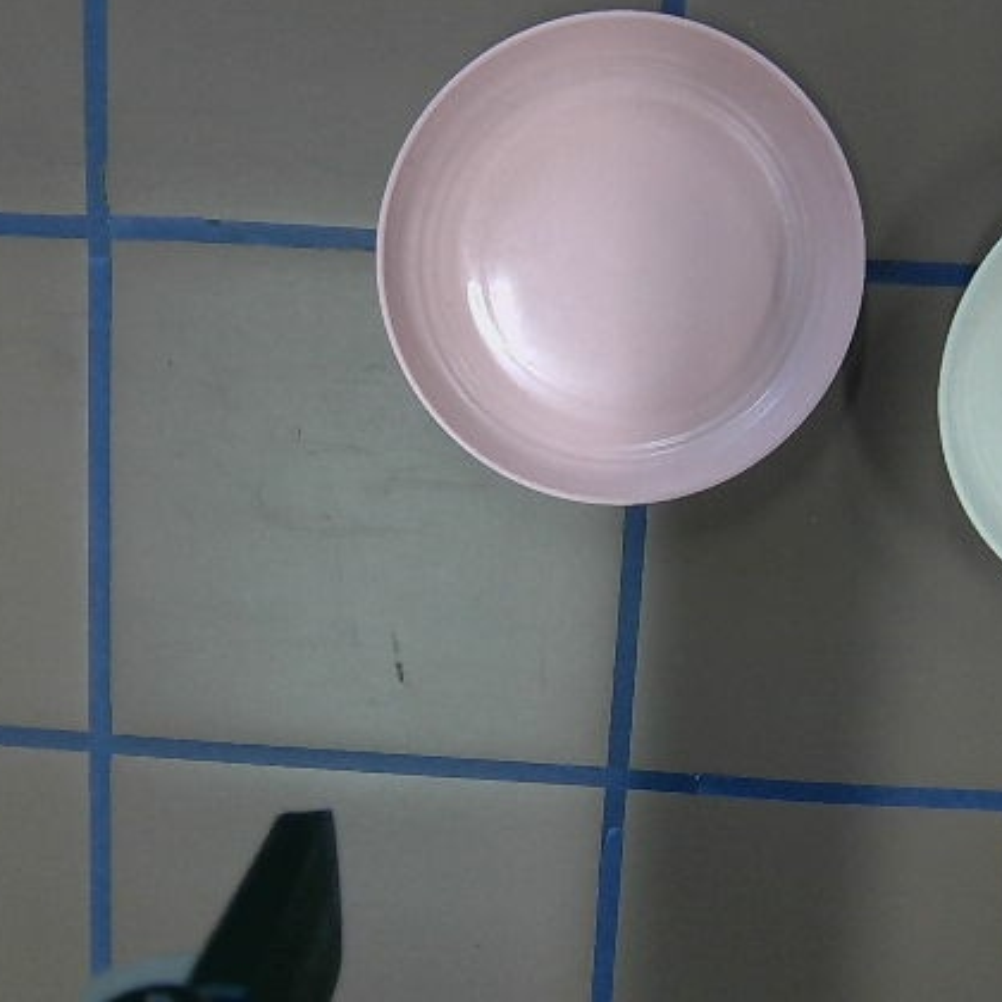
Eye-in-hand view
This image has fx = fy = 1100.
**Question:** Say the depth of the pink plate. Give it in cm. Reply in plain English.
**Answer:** The distance from the camera to the pink plate comes out to 47.9 cm.

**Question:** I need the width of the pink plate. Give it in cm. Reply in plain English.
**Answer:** The width of the pink plate is 20.4 cm.

